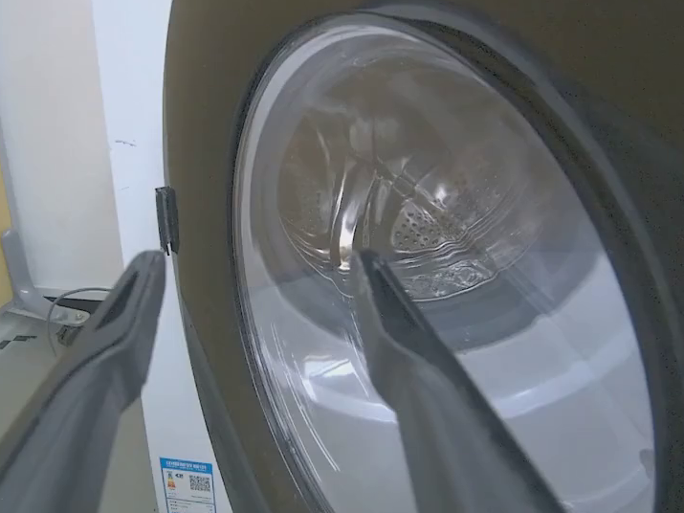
Q: Pixel [180, 444] is how far from the camera? Tell me briefly.
A: Maybe 0.553 metres.
Q: Camera-to-pixel [8, 203] range? Tell me briefly.
A: Estimated at 0.950 metres.
Q: Need to know if pixel [162, 484] is further from the camera than pixel [50, 113].
A: No.
Q: please estimate depth for pixel [68, 181]
Answer in a sentence.
A: Pixel [68, 181] sits about 0.957 metres away.
Q: pixel [143, 8] or pixel [57, 56] nearer to camera
Tell me briefly.
A: Going with pixel [143, 8].
